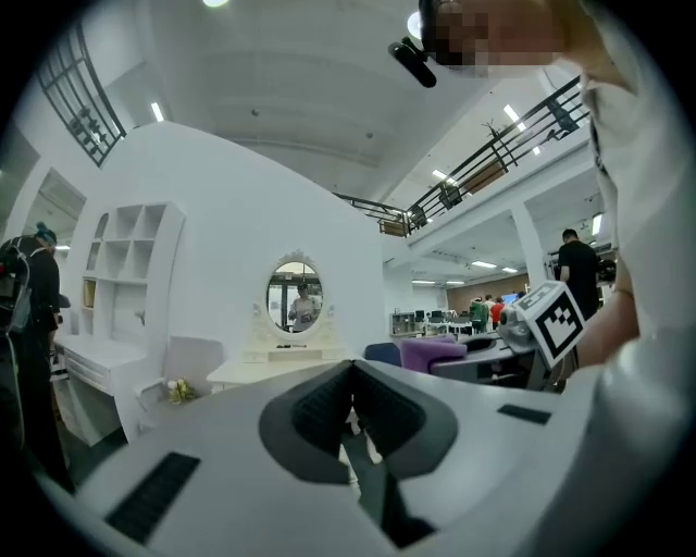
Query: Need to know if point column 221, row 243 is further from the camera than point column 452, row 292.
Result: no
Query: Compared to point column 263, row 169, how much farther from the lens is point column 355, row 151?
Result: 252 cm
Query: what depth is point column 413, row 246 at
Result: 358 cm
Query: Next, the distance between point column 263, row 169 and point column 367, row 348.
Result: 195 cm
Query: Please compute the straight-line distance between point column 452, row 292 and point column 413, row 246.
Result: 374 cm
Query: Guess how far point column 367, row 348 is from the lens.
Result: 133 cm
